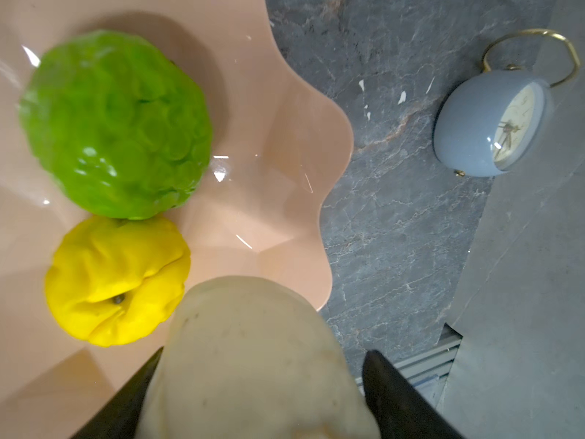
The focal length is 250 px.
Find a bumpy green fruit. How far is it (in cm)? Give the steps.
Pixel: (114, 117)
Edge pixels: (60, 187), (173, 63)
Size in the image = √((173 - 60)² + (187 - 63)²) = 168 px
Physical size ≈ 6.6 cm
Distance = focal length × physical size / size in the image = 250 × 6.6 / 168 = 9.8 cm
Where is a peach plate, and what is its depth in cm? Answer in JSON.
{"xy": [27, 380], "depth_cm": 13.7}
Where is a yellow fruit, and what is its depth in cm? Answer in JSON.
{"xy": [120, 269], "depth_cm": 11.4}
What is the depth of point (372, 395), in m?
0.086
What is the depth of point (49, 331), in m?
0.149
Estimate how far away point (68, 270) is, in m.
0.108
